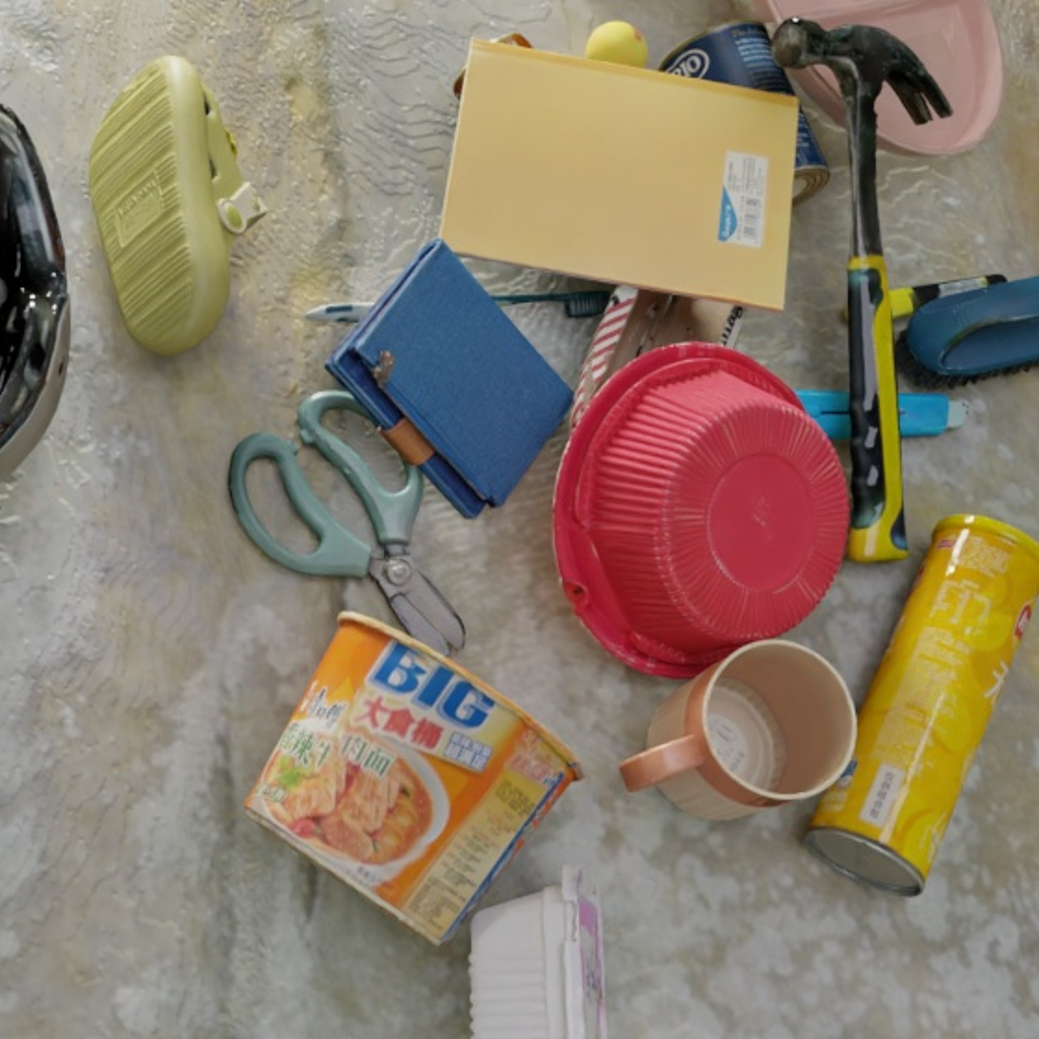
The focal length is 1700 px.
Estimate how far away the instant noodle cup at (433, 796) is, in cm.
85.7
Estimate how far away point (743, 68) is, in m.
1.045
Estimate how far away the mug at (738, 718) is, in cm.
91.4
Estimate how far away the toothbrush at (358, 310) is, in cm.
102.7
